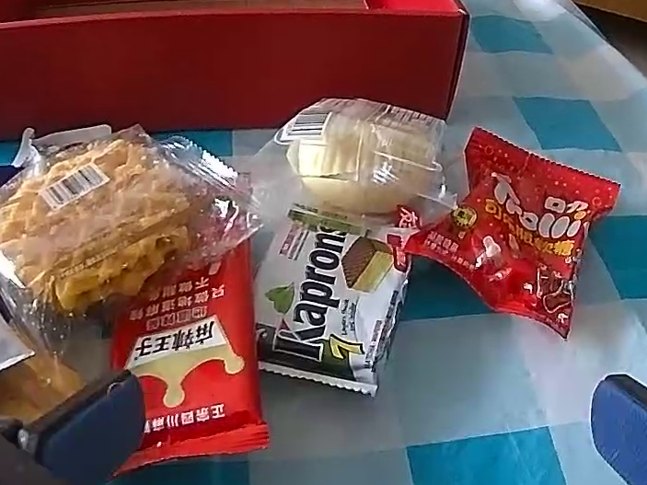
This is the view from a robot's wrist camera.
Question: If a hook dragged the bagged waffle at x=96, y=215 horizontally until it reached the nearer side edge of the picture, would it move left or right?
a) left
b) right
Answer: a

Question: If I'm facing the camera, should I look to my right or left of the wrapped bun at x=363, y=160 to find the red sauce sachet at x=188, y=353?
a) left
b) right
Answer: b

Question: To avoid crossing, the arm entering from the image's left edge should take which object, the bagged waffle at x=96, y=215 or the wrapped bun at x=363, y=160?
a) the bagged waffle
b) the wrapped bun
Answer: a

